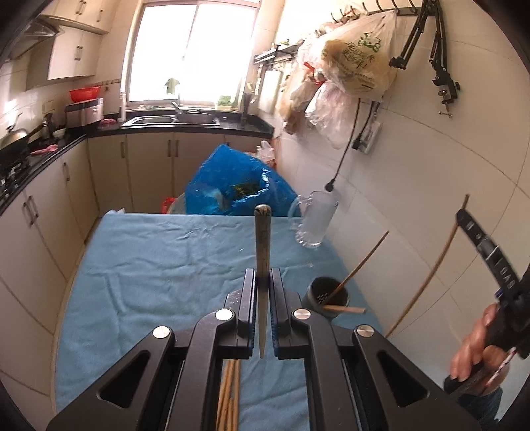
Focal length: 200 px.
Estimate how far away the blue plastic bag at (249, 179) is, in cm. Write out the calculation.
True size ≈ 38.3 cm
Edges: (193, 178), (286, 181)
Size in the image = √((286 - 193)² + (181 - 178)²) = 93 px
Depth = focal length · true size / size in the image = 200 · 38.3 / 93 = 82.4 cm
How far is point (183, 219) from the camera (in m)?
0.558
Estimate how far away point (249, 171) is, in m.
0.847
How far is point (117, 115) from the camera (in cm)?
129.9
